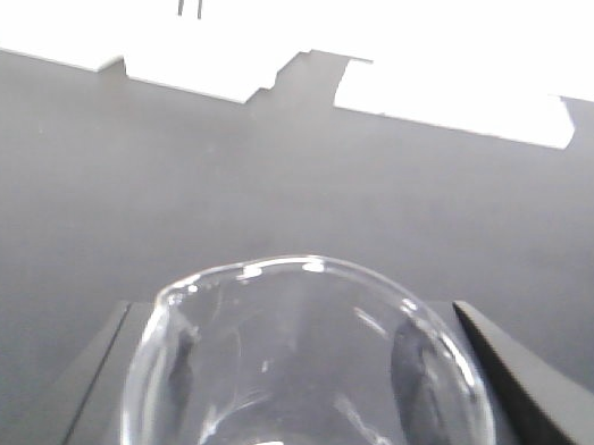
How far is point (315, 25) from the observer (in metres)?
0.694

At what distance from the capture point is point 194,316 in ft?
0.364

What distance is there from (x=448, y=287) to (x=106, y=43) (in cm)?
42.2

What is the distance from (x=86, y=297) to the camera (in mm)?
308

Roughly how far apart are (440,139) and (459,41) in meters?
0.244

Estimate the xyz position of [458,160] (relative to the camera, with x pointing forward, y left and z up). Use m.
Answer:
(0.488, -0.140, 0.054)

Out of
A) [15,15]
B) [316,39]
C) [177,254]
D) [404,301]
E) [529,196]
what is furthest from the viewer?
[316,39]

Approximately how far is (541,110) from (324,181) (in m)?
0.266

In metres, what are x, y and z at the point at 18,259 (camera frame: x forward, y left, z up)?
(0.329, 0.162, -0.021)

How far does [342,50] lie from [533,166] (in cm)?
31.7

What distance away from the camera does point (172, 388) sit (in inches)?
3.83

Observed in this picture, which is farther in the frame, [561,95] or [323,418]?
[561,95]

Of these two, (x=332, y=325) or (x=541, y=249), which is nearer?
(x=332, y=325)

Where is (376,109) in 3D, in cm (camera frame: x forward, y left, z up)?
(55.5, -7.9, 11.3)

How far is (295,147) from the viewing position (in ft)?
1.577

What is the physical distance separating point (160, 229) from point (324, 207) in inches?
4.60

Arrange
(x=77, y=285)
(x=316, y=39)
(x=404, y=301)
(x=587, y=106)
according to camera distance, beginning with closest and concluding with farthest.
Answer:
(x=404, y=301)
(x=77, y=285)
(x=587, y=106)
(x=316, y=39)

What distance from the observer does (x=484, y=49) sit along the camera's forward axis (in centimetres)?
69.5

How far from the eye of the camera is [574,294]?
13.88 inches

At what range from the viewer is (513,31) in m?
0.656

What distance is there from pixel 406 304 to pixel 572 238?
1.131ft

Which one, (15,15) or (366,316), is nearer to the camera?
(366,316)

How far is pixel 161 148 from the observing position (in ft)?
1.493
